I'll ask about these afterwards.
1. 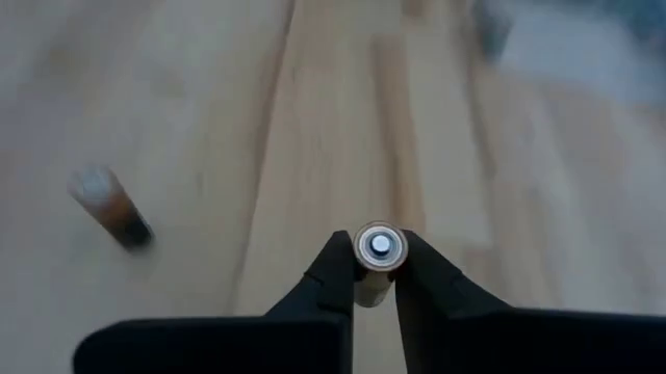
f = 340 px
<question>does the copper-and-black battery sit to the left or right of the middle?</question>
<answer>Left</answer>
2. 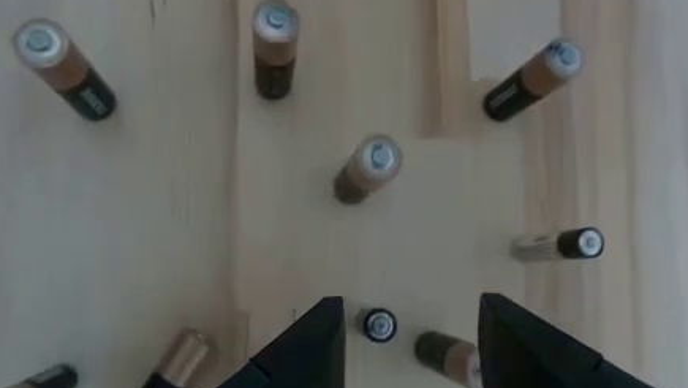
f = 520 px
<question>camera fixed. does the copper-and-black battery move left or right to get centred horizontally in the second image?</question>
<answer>Right</answer>
